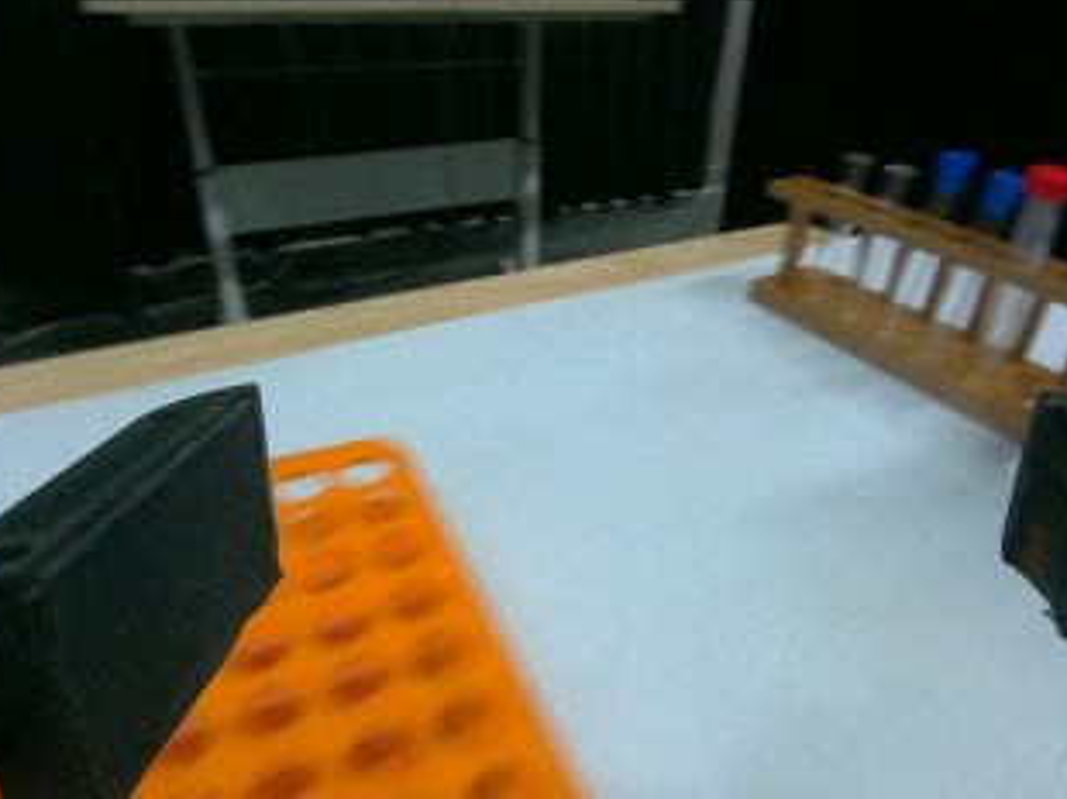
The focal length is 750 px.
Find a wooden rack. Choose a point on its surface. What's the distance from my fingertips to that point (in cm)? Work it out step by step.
Where the fingertips would meet: at (637, 430), depth ≈ 11.2 cm
Wooden rack: at (986, 380), depth ≈ 41.8 cm
Forward = object depth - fingertip depth = 41.8 - 11.2 = 30.6 cm
Right of the fingertips ≈ 22.6 cm
Down from the fingertips ≈ -1.0 cm
Total distance = sqrt(forward^2 + right^2 + down^2) = sqrt(30.6^2 + 22.6^2 + (-1.0)^2) = 38.1 cm
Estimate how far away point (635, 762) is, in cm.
22.9
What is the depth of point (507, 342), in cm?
46.3
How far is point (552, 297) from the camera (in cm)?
56.7
